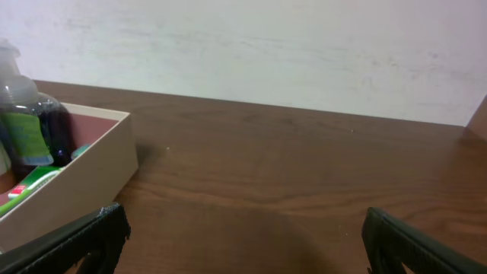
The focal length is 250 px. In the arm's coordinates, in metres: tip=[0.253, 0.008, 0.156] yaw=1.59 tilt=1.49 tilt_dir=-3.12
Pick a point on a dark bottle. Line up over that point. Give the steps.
Dark bottle: pixel (27, 125)
Where the gripper would land: below the picture
Offset right in the picture: about -0.259 m
Offset up in the picture: about 0.198 m
Picture right, in the arm's axes = (cos(yaw), sin(yaw)) = (cos(1.59), sin(1.59)) = (-0.019, 1.000)
Picture up, in the arm's axes = (-sin(yaw), cos(yaw)) = (-1.000, -0.019)
Move = offset right * picture right + offset up * picture up = -0.259 * (-0.019, 1.000) + 0.198 * (-1.000, -0.019) = (-0.193, -0.263) m
Target = tip + move = (0.253, 0.008) + (-0.193, -0.263) = (0.060, -0.255) m
Distance to move = sqrt((-0.193)^2 + (-0.263)^2) = 0.326 m
Lined up already (within 0.02 m)? 0.326 >= 0.02, so no
